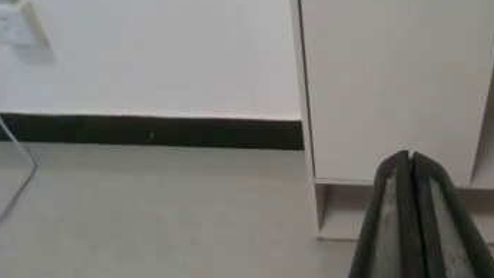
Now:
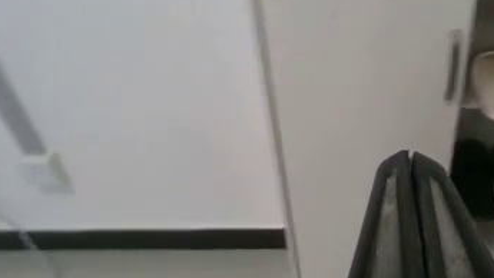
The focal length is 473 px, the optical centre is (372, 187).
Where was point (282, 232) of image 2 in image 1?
[300, 124]
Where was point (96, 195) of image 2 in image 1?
[80, 66]
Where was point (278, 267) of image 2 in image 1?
[288, 165]
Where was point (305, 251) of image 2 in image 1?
[321, 84]
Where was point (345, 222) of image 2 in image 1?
[375, 36]
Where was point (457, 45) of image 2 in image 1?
out of view
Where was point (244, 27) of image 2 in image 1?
out of view
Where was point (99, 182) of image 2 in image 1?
[83, 47]
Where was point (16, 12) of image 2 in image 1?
out of view
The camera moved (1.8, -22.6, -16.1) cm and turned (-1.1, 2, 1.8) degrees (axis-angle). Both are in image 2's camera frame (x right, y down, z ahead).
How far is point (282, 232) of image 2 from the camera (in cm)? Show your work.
Same point in image 1: (300, 124)
Lens distortion: small
Corrected for the turn = (300, 124) rotated by (1.1, -2, -1.8) degrees = (281, 117)
Parallax in y = 117 - 232 = -115 px
Pixels from centre = 117 - 187 = -70 px
Depth = (focal length * move down - pixels from centre * move ahead) / parallax = (473 * (-22.6) - (-70) * (-16.1)) / (-115) = (-10689.8 - 1127) / (-115) = -11816.8 / (-115) = 102.8 cm
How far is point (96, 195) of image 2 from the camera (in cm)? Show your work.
Same point in image 1: (80, 66)
Lens distortion: small
Corrected for the turn = (80, 66) rotated by (1.1, -2, -1.8) degrees = (51, 63)
Parallax in y = 63 - 195 = -132 px
Pixels from centre = 63 - 187 = -124 px
Depth = (focal length * move down - pixels from centre * move ahead) / parallax = (473 * (-22.6) - (-124) * (-16.1)) / (-132) = (-10689.8 - 1996.4) / (-132) = -12686.2 / (-132) = 96.1 cm
